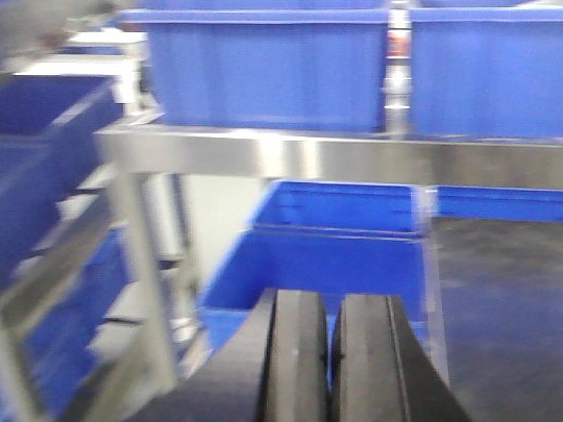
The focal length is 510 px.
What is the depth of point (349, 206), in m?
1.340
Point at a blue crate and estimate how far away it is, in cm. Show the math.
Position in the image: (300, 70)
Edge pixels: (152, 70), (384, 70)
Span in pixels = 384 - 152 = 232 px
Actual span ~ 32.0 cm
Depth = focal length * actual span / span in pixels = 510 * 32.0 / 232 = 70.3 cm
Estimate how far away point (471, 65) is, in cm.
65.4
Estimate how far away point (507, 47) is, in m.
0.639
